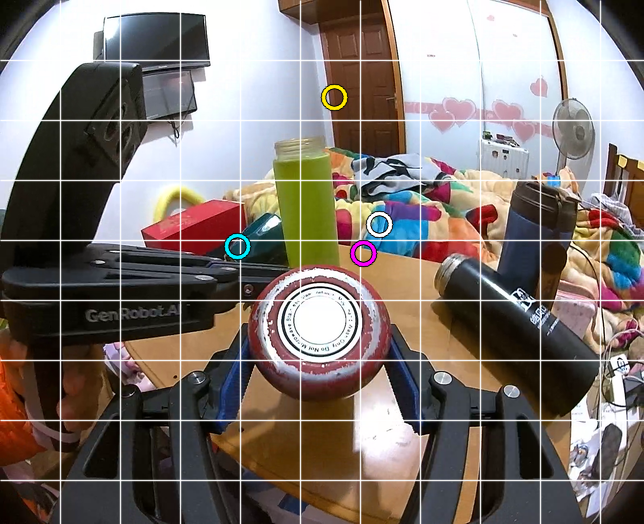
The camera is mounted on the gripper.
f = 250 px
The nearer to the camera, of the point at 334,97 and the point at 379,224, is the point at 379,224.
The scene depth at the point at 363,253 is 38.3 centimetres.
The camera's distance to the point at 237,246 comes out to 32.9 centimetres.
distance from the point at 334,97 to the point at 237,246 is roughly 286.8 centimetres
